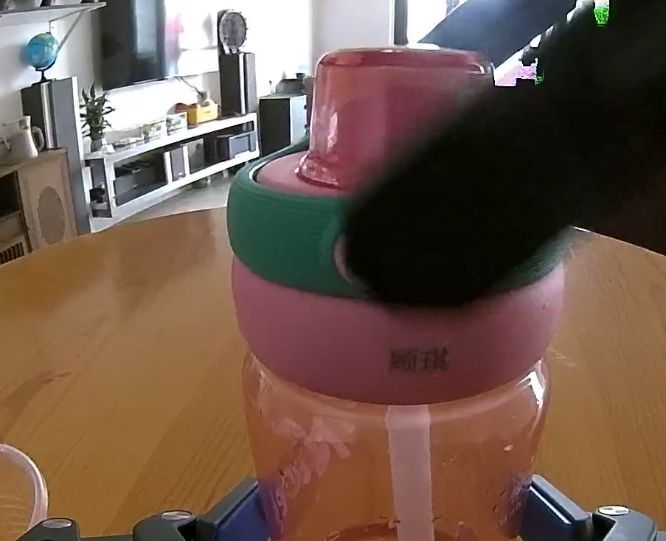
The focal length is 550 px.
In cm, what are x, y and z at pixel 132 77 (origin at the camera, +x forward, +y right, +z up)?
(399.1, -156.4, 153.2)

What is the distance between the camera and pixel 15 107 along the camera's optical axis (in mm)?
3091

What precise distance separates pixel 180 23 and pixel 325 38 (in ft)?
6.614

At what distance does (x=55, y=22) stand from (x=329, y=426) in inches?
163.52

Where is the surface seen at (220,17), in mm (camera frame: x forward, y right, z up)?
(4489, -1007, 2233)

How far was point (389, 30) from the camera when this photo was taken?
5.503 metres

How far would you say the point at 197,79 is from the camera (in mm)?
4534

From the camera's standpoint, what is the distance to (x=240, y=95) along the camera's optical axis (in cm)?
477.7

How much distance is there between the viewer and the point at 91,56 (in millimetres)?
3684

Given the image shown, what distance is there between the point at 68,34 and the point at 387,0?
332.0 cm

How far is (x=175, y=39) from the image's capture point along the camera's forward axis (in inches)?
166.26

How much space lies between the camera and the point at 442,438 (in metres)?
0.089

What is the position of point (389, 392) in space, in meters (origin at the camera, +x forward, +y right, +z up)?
(0.085, 0.009, -0.019)

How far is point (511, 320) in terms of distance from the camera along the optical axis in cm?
8.3

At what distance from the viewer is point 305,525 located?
4.02 inches

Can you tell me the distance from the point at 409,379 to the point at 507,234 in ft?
0.087

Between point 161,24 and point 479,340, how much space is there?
469.4cm

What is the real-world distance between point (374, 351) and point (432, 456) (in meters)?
0.023
